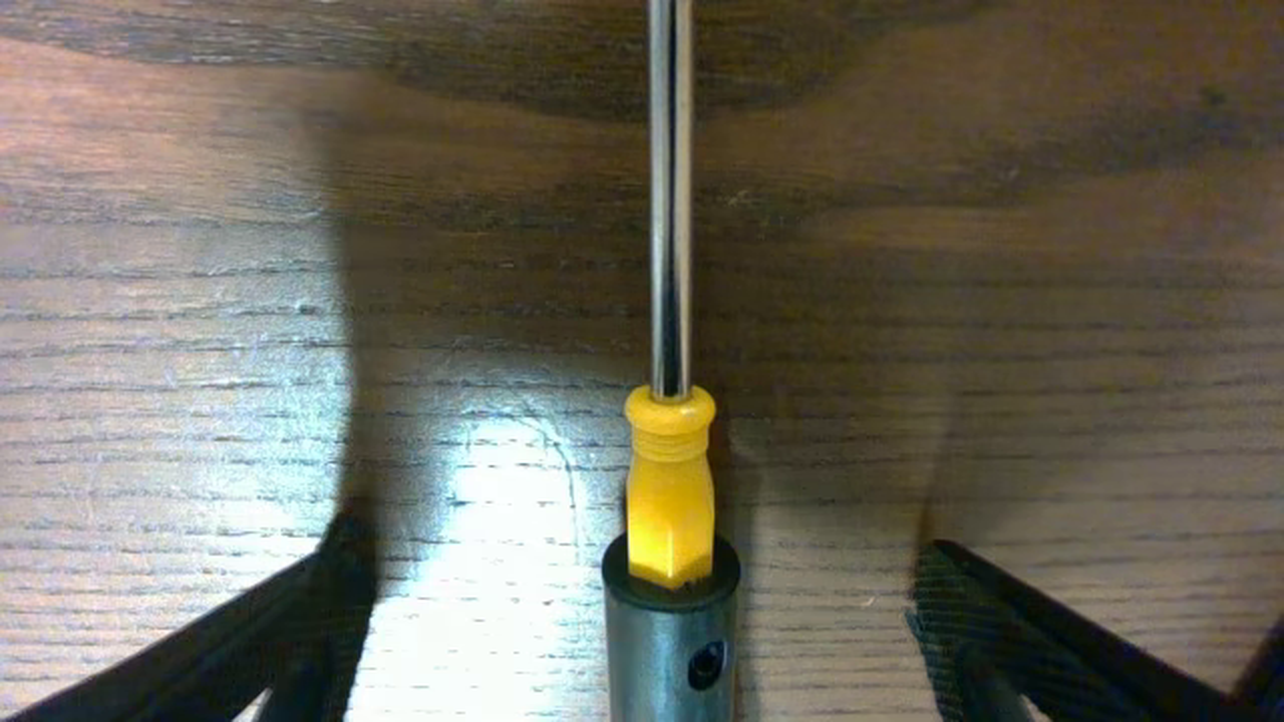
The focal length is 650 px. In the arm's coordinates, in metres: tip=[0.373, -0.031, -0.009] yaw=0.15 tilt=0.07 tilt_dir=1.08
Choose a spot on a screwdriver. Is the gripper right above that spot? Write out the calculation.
Screwdriver: pixel (671, 564)
Where the gripper would land: (634, 596)
Gap right in the image ≈ 0.003 m
Gap up in the image ≈ 0.015 m
Image right, in the arm's axes = (cos(yaw), sin(yaw)) = (cos(0.15), sin(0.15)) = (0.989, 0.149)
Image up, in the arm's axes = (-sin(yaw), cos(yaw)) = (-0.149, 0.989)
Move = gap right · image right + gap up · image up = 0.003 · (0.989, 0.149) + 0.015 · (-0.149, 0.989) = (0.001, 0.015) m
Goal = tip + move = (0.373, -0.031) + (0.001, 0.015) = (0.374, -0.016) m
Distance to move = √(0.001² + 0.015²) = 0.015 m
Lined up (within 0.02 m)? 0.015 < 0.02, so yes
